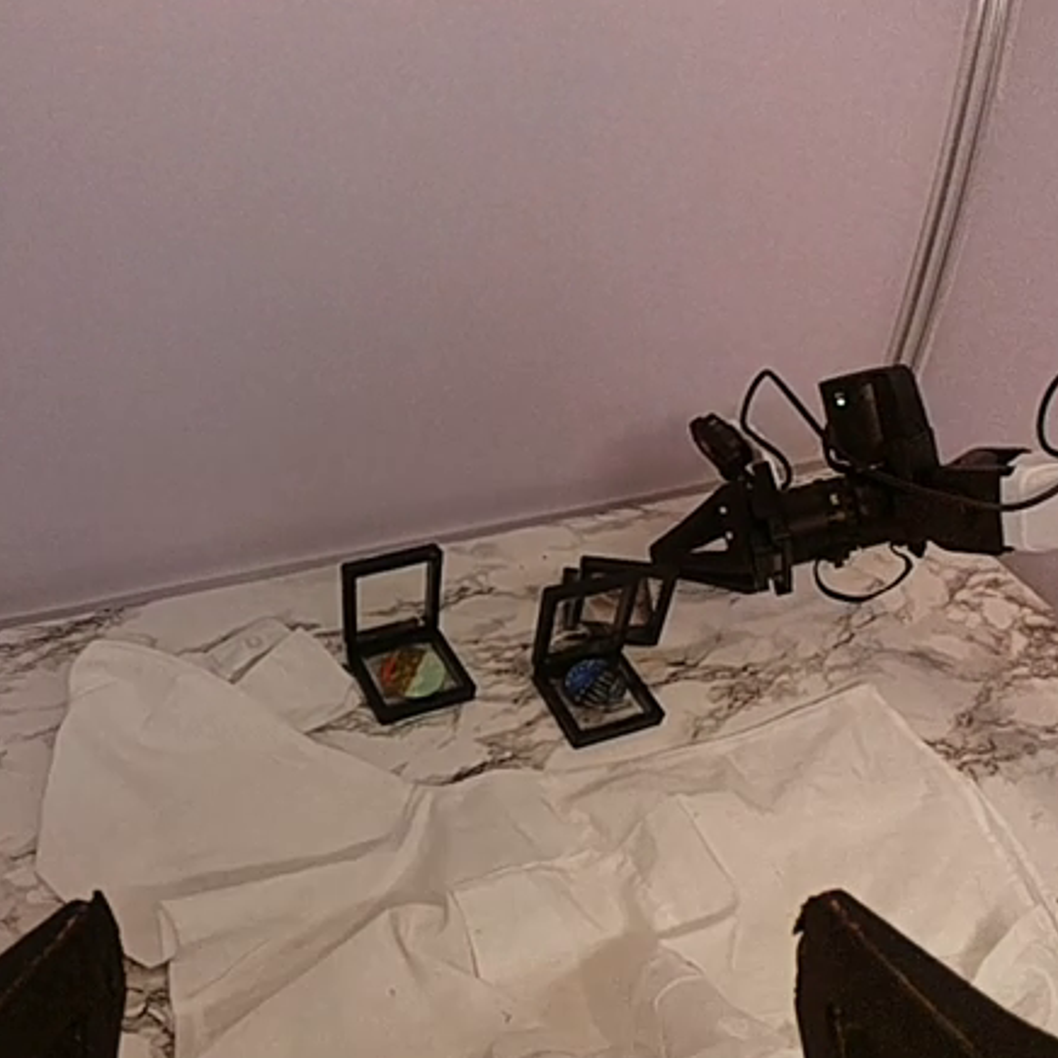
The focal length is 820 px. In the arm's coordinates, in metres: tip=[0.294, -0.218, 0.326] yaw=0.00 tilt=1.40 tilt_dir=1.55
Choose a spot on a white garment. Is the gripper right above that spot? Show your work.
White garment: pixel (508, 930)
Spot straight below the gripper: below the picture
Error right in the picture ≈ 0.050 m
Error up in the picture ≈ 0.146 m
Picture right, in the arm's axes = (cos(yaw), sin(yaw)) = (cos(0.00), sin(0.00)) = (1.000, 0.000)
Picture up, in the arm's axes = (-sin(yaw), cos(yaw)) = (0.000, 1.000)
Move = error right · picture right + error up · picture up = 0.050 · (1.000, 0.000) + 0.146 · (0.000, 1.000) = (0.050, 0.146) m
Goal = tip + move = (0.294, -0.218) + (0.050, 0.146) = (0.344, -0.072) m
Length of the move = √(0.050² + 0.146²) = 0.154 m
Lined up (within 0.02 m)? 0.154 ≥ 0.02, so no
